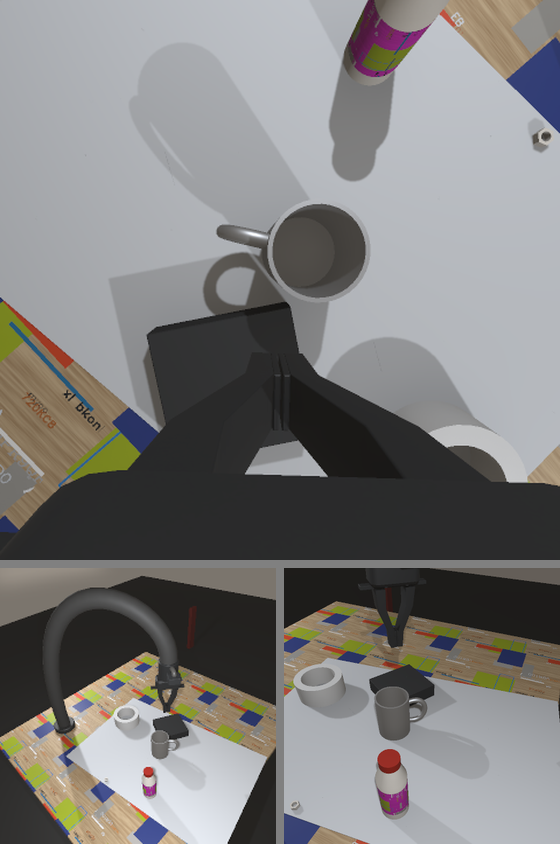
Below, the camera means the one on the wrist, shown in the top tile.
The camera's distance to the nut at (547, 137) comes out to 33.4 centimetres.
The straight-line distance between the nut at (547, 137) and the box at (217, 355) is 33.1 centimetres.
Comparing the mug at (311, 248) and the bottle at (386, 36), the smaller distance from the camera belongs to the bottle.
The straight-line distance between the bottle at (386, 36) and the spot at pixel (466, 256) is 18.7 centimetres.
The direct distance between the mug at (311, 248) and the spot at pixel (61, 245) works out to 21.3 centimetres.
The depth of the spot at pixel (61, 245) is 30.6 centimetres.
